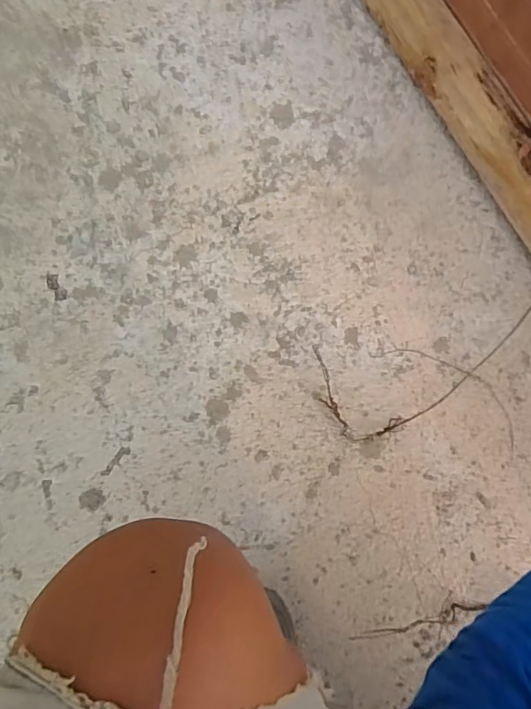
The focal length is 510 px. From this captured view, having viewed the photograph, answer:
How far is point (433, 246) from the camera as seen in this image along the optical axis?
0.583 metres

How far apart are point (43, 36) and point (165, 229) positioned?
0.264m

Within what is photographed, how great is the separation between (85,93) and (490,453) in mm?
603

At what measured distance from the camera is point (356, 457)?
0.550 m

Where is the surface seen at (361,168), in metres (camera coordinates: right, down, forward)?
(0.113, -0.219, 0.587)

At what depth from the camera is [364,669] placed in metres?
0.524

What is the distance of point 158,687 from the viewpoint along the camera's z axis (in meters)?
0.151

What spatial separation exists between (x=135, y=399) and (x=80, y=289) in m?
0.131

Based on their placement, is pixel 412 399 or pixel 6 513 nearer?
pixel 6 513

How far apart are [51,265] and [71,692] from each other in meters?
0.464

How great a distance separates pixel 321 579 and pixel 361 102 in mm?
537

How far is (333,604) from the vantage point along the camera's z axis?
1.737 ft

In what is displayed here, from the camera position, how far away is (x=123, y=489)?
52.3 cm

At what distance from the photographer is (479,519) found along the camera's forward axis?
0.556 metres

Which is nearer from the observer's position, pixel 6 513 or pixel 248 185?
pixel 6 513

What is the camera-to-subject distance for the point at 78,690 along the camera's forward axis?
154mm

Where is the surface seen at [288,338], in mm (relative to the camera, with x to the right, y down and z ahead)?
(25, -19, 559)

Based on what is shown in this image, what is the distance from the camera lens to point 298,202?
0.572 m

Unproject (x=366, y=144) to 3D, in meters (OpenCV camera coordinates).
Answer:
(0.120, -0.249, 0.589)

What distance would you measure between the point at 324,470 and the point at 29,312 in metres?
0.351
